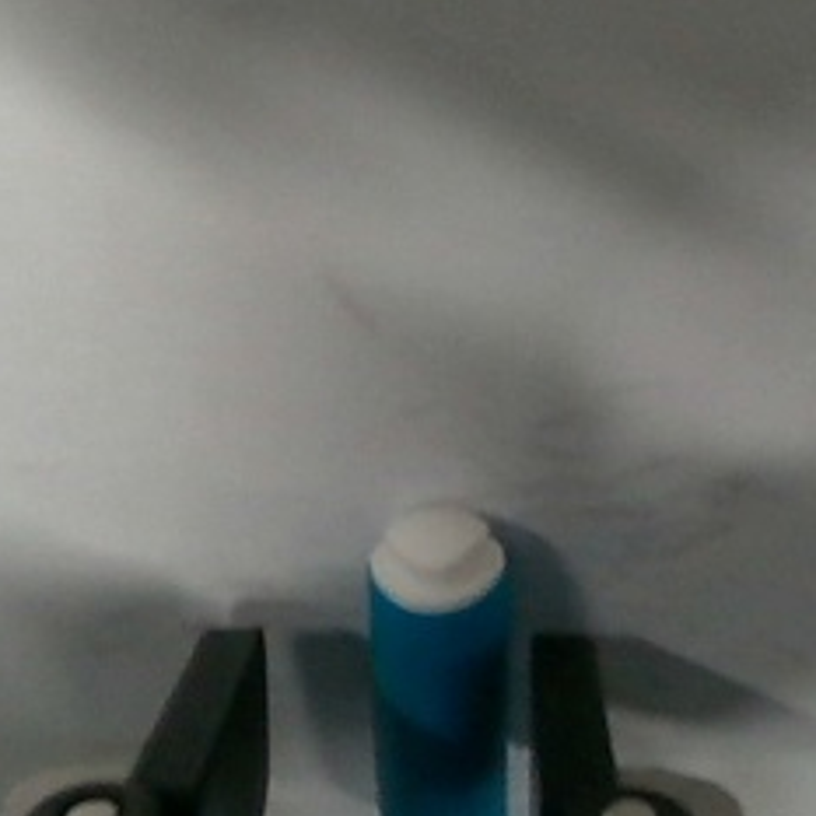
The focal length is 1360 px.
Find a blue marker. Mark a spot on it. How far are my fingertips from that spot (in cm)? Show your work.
Where the fingertips would meet: pixel (406, 720), depth ~ 16.4 cm
Blue marker: pixel (443, 786), depth ~ 15.5 cm
Forward = object depth - fingertip depth = 15.5 - 16.4 = -0.9 cm
Right of the fingertips ~ 0.5 cm
Down from the fingertips ~ 0.5 cm
Total distance = sqrt(forward**2 + right**2 + down**2) = sqrt((-0.9)**2 + 0.5**2 + 0.5**2) = 1.1 cm
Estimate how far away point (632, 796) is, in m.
0.119
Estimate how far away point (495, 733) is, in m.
0.156
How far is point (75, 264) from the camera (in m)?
0.152
